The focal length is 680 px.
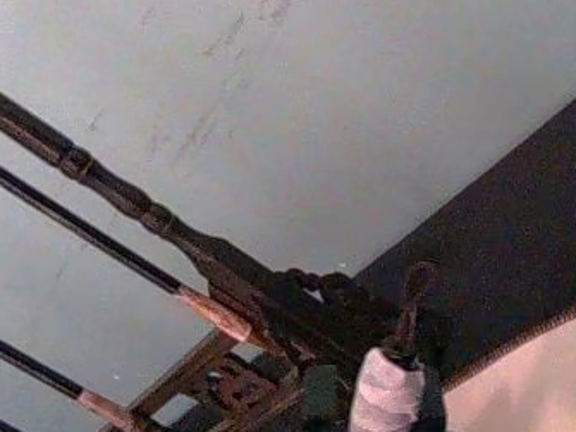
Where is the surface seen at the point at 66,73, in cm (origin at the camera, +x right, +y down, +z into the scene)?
(-14.8, -9.6, 45.9)

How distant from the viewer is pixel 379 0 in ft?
1.236

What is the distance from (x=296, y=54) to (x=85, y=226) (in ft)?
0.593

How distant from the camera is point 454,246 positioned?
410 millimetres

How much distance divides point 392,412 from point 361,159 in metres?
0.321

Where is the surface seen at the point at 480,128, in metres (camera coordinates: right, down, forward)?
(0.122, -0.055, 0.417)

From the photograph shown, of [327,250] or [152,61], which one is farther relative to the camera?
[327,250]

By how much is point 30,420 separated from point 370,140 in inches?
22.04

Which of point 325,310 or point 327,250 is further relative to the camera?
point 327,250

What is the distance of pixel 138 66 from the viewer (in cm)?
44.3

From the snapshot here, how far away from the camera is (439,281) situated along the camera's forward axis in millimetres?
404

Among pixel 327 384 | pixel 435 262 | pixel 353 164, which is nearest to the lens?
pixel 327 384

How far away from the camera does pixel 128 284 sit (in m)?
0.594

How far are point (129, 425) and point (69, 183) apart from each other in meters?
0.214

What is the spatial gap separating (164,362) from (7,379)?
0.644ft

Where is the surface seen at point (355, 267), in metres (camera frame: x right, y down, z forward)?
(0.052, 0.039, 0.523)

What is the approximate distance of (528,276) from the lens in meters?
0.329

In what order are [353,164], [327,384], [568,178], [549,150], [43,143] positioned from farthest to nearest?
[353,164] > [549,150] > [568,178] > [43,143] > [327,384]

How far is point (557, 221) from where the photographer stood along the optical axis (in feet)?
1.088

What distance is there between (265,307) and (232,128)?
188 mm

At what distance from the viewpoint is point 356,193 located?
0.474 metres

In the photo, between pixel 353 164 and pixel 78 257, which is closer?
pixel 353 164

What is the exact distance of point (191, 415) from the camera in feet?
2.226
